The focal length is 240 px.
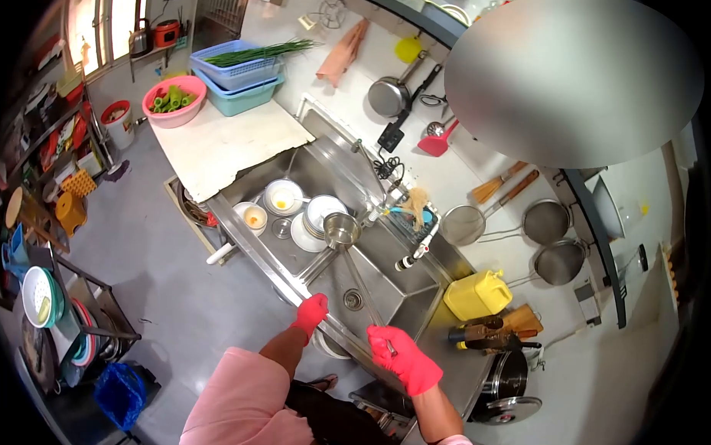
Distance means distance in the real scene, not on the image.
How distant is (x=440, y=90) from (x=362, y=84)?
32.3 centimetres

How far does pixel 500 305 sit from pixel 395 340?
0.672 meters

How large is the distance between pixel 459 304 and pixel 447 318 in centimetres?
8.6

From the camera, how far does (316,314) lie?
0.670m

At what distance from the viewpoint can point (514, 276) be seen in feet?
3.095

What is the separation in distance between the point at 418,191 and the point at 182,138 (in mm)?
1061

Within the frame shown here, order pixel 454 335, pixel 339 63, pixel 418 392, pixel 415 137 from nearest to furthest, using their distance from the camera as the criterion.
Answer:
pixel 418 392 < pixel 339 63 < pixel 415 137 < pixel 454 335

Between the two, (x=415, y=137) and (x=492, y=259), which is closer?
(x=415, y=137)

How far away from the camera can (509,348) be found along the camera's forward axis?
0.918 m

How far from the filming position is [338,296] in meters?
1.111

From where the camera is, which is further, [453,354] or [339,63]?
[453,354]

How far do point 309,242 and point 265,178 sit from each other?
405mm

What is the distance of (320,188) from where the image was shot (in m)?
1.180

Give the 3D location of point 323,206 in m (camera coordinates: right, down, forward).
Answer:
(-0.143, -0.070, 1.047)

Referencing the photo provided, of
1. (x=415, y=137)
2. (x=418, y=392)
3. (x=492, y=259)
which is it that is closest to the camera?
(x=418, y=392)

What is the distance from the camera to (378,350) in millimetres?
409

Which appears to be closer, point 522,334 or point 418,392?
point 418,392

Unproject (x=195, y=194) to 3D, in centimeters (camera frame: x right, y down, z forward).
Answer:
(-57.9, -10.4, 70.9)

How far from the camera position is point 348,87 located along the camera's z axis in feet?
2.832

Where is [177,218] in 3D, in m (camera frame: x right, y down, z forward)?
(-1.239, -0.030, 1.292)

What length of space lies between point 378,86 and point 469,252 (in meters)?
0.873

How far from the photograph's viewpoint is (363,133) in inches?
37.62

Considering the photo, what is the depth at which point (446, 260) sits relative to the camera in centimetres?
104.6
